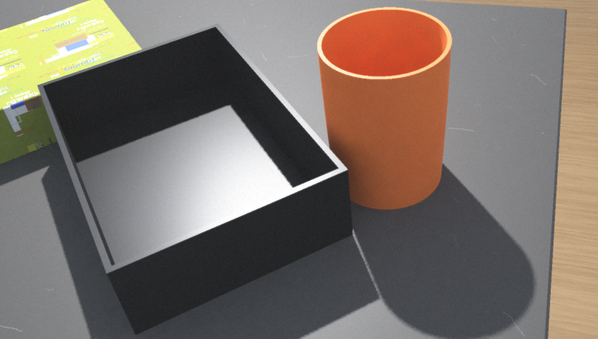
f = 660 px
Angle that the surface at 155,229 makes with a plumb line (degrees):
90
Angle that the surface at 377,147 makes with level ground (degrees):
89
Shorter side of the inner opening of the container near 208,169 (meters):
0.146
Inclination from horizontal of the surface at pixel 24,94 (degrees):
0
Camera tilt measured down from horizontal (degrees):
42
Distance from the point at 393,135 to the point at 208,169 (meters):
0.160
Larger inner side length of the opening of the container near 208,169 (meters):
0.211
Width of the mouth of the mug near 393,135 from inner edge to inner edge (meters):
0.079
